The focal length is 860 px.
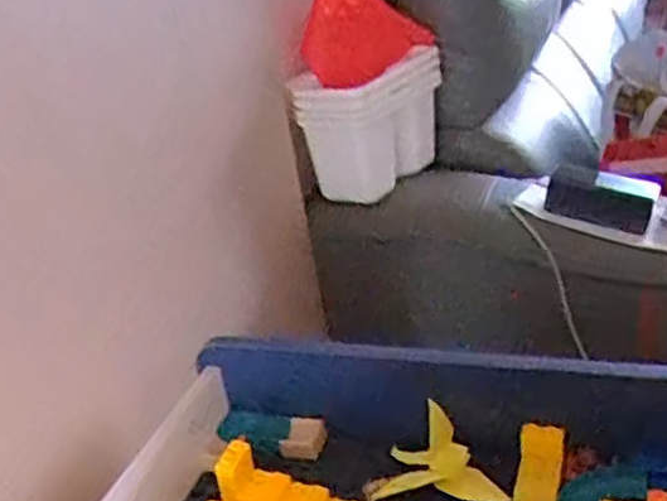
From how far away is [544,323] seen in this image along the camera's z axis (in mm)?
1212

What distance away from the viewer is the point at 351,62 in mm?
1284

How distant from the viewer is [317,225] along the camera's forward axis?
1233 mm

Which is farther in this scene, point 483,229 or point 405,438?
point 483,229

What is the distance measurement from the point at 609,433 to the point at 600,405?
0.096 ft

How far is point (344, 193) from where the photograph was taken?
3.909ft

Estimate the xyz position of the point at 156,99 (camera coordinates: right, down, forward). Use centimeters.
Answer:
(-23.6, -20.2, 114.4)

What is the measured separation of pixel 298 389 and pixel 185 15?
0.506 metres

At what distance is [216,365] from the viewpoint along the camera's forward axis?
793mm

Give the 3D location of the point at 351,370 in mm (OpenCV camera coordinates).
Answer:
(15, 103, 739)

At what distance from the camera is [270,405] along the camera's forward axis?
78.6 cm

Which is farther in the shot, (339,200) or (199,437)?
(339,200)

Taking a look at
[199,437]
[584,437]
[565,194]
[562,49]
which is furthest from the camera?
[562,49]

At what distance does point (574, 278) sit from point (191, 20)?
587 mm

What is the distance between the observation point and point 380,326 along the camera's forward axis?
1291mm

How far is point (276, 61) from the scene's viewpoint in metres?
1.060

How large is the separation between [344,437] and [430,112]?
1.998 ft

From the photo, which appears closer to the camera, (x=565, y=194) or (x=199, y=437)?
(x=199, y=437)

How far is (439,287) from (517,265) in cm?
13.6

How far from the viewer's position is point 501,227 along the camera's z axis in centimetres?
117.3

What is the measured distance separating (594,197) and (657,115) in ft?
0.948

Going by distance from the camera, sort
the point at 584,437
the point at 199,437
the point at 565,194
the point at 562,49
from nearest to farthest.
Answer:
the point at 584,437 → the point at 199,437 → the point at 565,194 → the point at 562,49

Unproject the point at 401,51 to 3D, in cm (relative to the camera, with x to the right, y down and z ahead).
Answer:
(9.6, -28.1, 120.4)
